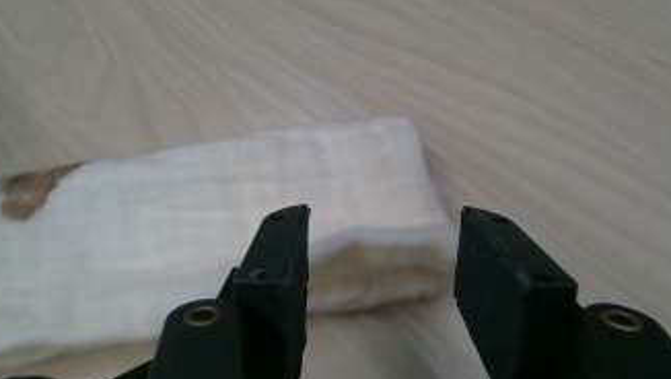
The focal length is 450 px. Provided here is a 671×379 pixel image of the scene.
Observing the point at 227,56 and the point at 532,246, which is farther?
the point at 227,56

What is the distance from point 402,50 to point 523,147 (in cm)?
7.1

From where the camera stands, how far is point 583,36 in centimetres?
20.5

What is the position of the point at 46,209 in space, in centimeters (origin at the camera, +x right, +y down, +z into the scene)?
(-9.2, 0.6, 14.3)

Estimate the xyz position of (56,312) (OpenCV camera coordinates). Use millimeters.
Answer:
(-82, 36, 130)

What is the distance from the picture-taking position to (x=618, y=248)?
146mm

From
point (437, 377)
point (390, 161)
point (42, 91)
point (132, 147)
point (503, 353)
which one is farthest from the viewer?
point (42, 91)

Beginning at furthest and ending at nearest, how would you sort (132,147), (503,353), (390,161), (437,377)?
(132,147), (390,161), (437,377), (503,353)

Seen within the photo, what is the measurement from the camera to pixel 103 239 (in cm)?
14.0

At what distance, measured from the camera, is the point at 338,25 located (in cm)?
21.6

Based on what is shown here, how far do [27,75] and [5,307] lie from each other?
0.411 feet

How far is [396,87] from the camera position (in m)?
0.191

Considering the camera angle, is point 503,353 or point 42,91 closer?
point 503,353

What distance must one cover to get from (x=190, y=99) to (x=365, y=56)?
79 mm

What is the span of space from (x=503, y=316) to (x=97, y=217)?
12.4cm

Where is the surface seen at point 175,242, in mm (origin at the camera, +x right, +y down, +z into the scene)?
(-50, 16, 139)

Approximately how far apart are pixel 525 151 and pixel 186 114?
0.137 metres

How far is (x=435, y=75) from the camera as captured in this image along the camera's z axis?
194 mm

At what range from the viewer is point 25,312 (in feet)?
0.425

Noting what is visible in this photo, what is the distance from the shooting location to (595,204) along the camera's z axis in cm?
15.5

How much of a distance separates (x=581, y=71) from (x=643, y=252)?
86 mm

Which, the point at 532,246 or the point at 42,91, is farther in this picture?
the point at 42,91

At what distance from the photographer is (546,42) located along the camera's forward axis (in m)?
0.203
